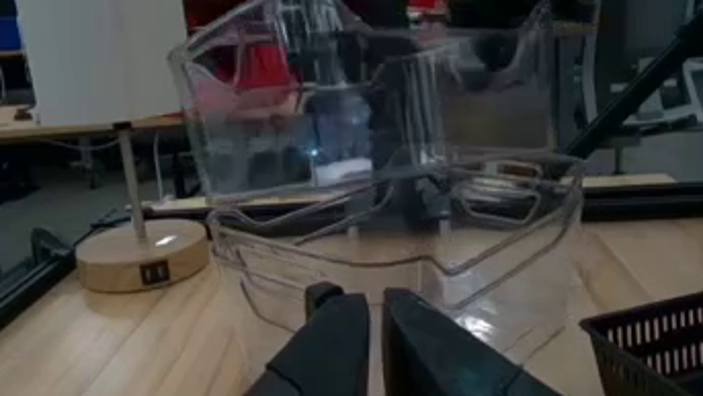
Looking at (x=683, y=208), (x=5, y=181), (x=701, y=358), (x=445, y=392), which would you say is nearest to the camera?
(x=445, y=392)

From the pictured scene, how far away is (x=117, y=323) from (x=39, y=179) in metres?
3.75

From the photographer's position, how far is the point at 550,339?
1.640 feet

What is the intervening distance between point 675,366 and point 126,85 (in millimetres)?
486

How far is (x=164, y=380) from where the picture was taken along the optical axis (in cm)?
47.3

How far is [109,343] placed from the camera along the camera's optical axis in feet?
1.74

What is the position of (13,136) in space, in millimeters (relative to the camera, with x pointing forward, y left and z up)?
(2050, 1069, 194)

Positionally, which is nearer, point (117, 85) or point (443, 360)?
point (443, 360)

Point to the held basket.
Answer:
(351, 101)

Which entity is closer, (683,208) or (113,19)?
(113,19)

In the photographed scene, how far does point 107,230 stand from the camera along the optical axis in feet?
2.44

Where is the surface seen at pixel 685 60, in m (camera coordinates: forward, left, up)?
(0.746, -0.368, 0.151)

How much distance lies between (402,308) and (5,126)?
2360 millimetres

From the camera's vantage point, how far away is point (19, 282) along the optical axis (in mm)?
625

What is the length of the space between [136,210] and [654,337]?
1.613 feet

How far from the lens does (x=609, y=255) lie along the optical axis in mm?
654

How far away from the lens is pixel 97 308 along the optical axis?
1.959ft

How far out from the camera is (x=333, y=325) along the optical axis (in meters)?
0.09
